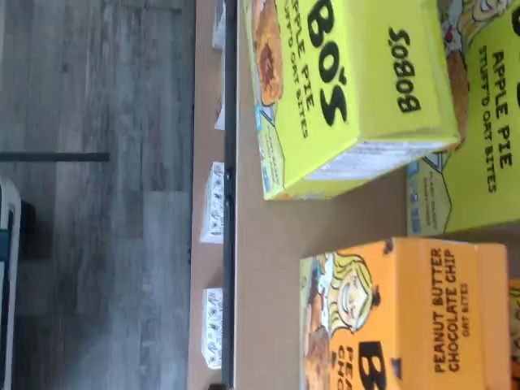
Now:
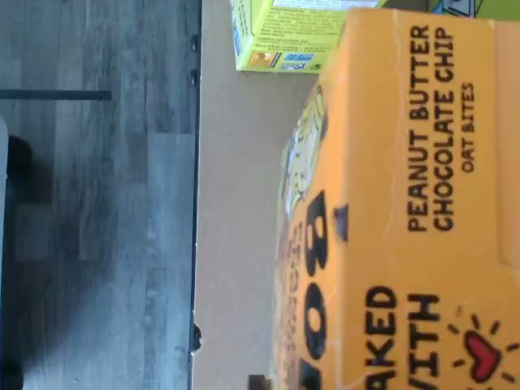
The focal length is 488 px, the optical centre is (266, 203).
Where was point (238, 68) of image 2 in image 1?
[265, 199]
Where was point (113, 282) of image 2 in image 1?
[110, 334]
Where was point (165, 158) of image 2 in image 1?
[159, 214]
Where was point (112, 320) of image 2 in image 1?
[109, 371]
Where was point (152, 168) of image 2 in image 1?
[147, 224]
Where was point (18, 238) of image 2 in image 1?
[19, 293]
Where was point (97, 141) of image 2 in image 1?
[96, 200]
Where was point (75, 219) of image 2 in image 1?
[73, 274]
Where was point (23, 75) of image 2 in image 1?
[26, 138]
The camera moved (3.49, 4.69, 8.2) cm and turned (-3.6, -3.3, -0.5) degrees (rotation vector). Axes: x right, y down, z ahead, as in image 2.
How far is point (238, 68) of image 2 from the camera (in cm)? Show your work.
Same point in image 1: (265, 199)
Lens distortion: small
Without the rotation = (265, 199) rotated by (3.6, 3.3, 0.5) degrees = (293, 168)
Disparity in y = 168 - 68 = 100 px
Pixels from centre = 168 - 203 = -35 px
Depth = (focal length × move down - pixels from centre × move ahead) / disparity = (488 × 4.69 - (-35) × 8.2) / 100 = (2288.72 - (-287)) / 100 = 2575.72 / 100 = 25.8 cm
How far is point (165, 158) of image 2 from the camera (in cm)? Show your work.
Same point in image 1: (159, 214)
Lens distortion: small
Without the rotation = (159, 214) rotated by (3.6, 3.3, 0.5) degrees = (188, 183)
Disparity in y = 183 - 158 = 25 px
Pixels from centre = 183 - 203 = -20 px
Depth = (focal length × move down - pixels from centre × move ahead) / disparity = (488 × 4.69 - (-20) × 8.2) / 25 = (2288.72 - (-164)) / 25 = 2452.72 / 25 = 98.1 cm
